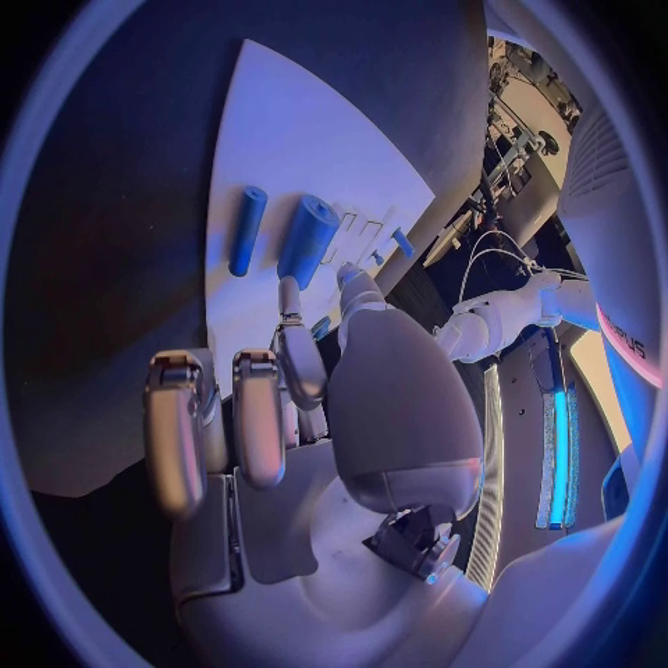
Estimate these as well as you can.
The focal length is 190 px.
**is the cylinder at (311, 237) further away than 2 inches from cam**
Yes.

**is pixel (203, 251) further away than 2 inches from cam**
Yes.

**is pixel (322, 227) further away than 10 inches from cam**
No.

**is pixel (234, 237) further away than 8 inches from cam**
No.

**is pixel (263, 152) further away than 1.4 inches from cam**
Yes.

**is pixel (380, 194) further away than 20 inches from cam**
No.

